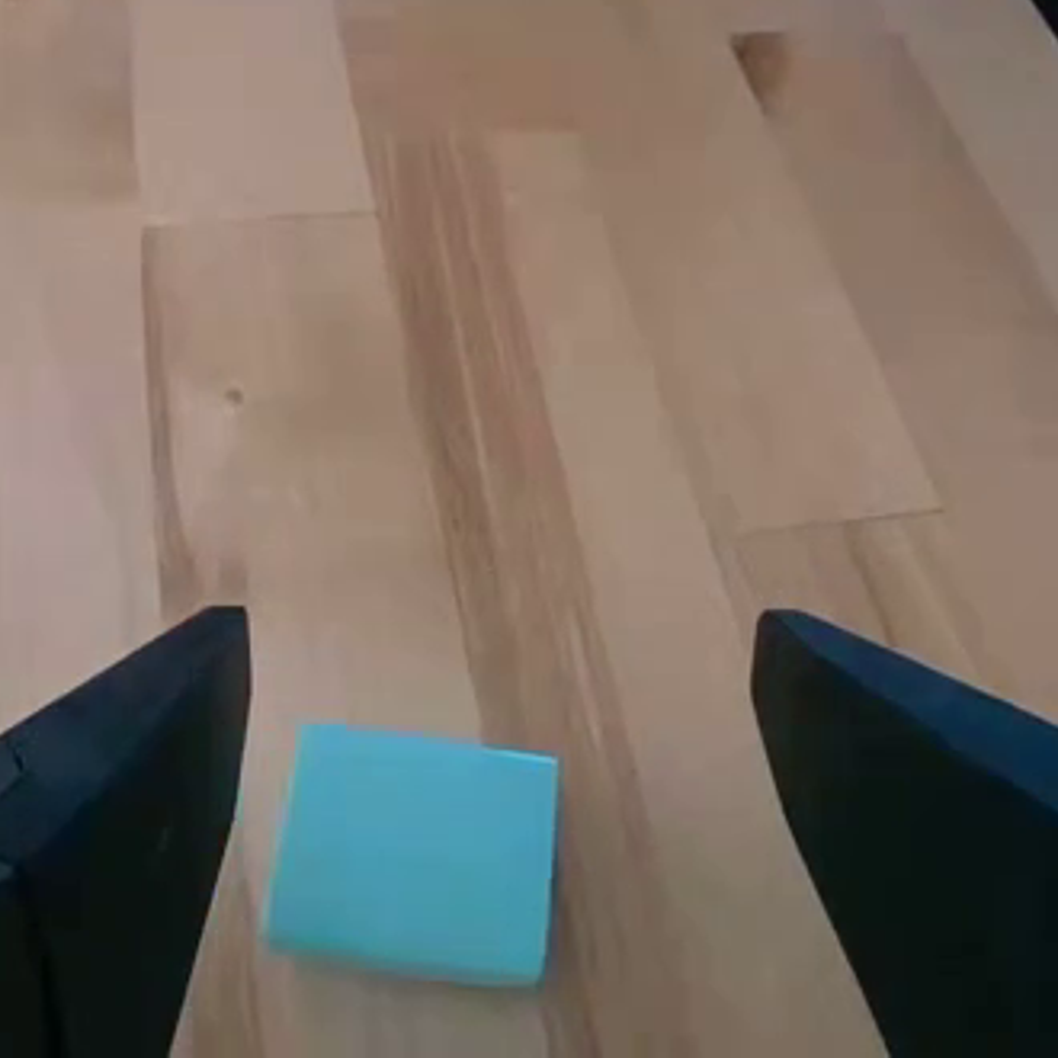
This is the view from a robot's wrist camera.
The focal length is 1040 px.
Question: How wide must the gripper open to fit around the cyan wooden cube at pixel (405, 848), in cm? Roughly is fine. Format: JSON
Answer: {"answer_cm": 4}

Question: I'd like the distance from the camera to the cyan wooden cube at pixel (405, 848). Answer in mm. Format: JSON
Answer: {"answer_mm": 135}

